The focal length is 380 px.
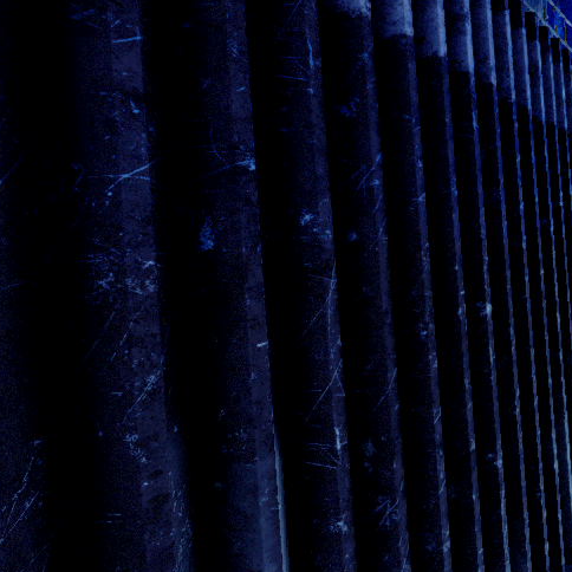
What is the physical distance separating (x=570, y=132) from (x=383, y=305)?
527 cm

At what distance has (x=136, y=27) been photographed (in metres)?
1.27

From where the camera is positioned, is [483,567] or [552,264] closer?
[483,567]

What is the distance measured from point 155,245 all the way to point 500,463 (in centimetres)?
355

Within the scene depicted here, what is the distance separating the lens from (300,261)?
1959 millimetres

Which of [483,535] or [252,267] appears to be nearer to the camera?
[252,267]

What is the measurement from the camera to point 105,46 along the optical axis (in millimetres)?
1217

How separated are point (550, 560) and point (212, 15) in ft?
19.9

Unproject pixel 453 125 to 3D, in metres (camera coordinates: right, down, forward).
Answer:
(1.42, -1.38, 3.21)

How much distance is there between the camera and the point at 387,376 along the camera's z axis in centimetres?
236

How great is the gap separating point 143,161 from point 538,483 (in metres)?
4.84

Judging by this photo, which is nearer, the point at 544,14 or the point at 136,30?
the point at 136,30

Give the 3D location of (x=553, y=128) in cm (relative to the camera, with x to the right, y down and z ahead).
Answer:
(338, -203, 485)

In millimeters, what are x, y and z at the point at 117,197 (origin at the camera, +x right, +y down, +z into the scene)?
(-591, -311, 1264)

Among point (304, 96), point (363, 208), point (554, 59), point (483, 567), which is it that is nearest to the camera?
point (304, 96)

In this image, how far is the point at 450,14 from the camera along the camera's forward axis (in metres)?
3.12

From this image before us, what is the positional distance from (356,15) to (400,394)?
244 centimetres

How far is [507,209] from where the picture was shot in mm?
3939

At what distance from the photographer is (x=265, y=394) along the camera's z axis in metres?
1.72

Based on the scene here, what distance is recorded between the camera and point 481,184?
331 centimetres

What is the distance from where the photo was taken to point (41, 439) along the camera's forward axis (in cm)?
124

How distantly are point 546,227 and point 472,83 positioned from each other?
230cm

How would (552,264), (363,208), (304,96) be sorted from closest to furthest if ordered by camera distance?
1. (304,96)
2. (363,208)
3. (552,264)
